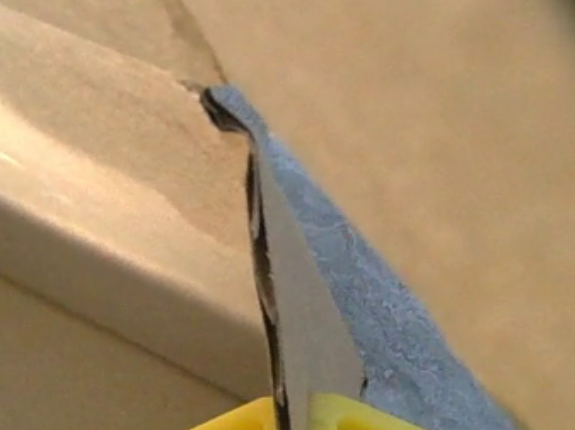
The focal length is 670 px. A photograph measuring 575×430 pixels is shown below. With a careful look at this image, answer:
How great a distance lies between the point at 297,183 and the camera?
28.3 cm

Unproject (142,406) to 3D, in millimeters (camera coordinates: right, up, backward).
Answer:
(-54, -72, -253)

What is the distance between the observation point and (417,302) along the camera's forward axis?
0.836 feet

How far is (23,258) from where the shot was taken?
0.268m

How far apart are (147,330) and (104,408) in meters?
0.033

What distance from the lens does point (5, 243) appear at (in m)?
0.268

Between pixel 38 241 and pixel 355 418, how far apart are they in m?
0.202

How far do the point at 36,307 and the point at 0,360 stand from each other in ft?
0.079

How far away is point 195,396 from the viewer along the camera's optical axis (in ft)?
0.834

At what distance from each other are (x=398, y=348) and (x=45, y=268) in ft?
0.462

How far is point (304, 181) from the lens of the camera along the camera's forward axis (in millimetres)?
283

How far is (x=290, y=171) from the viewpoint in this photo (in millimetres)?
286

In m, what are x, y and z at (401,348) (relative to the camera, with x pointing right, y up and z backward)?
(0.042, -0.049, -0.248)

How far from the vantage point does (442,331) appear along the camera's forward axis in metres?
0.248

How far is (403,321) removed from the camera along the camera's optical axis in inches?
9.95

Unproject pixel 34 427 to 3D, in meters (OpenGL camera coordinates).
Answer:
(-0.094, -0.079, -0.251)
